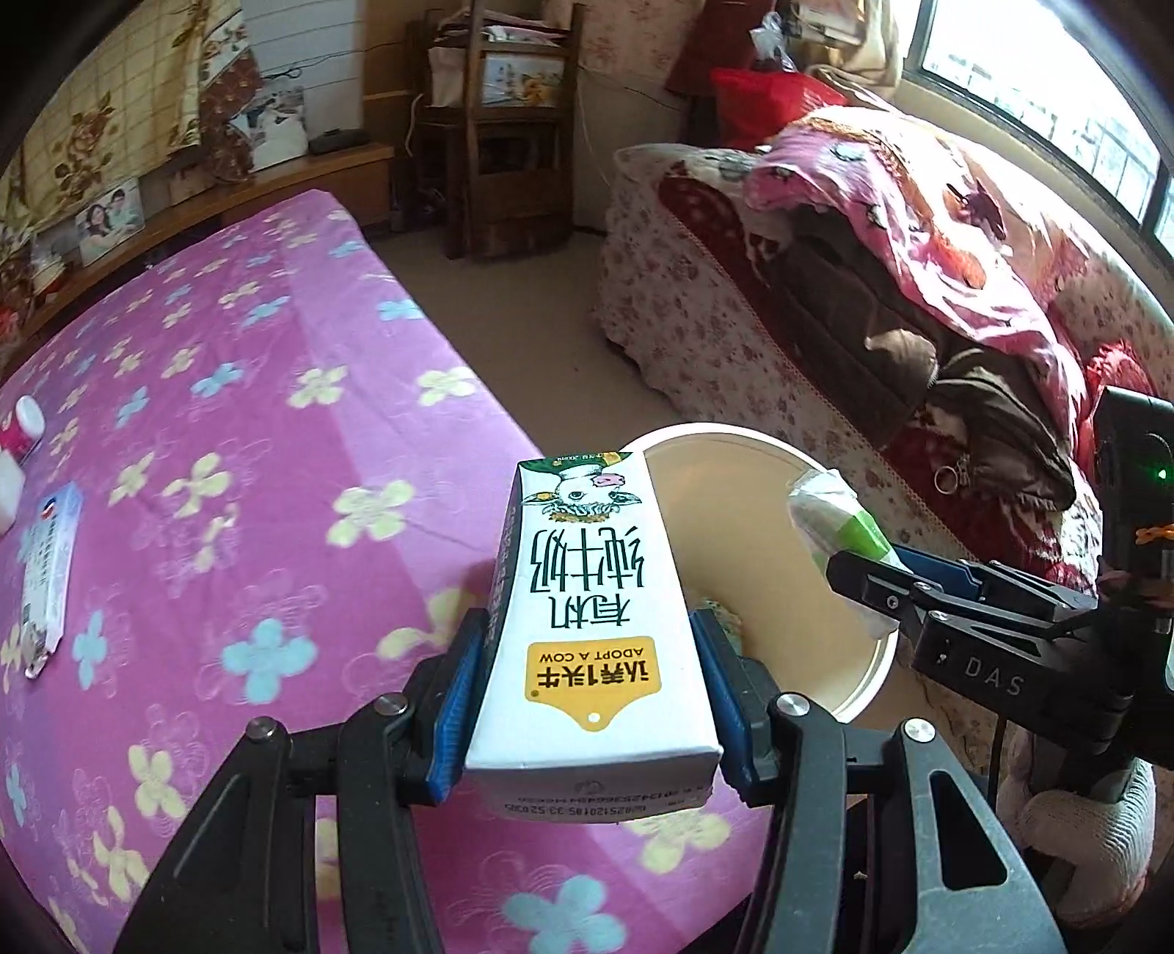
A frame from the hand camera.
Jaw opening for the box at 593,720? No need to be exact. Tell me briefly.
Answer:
Best guess: 2 inches.
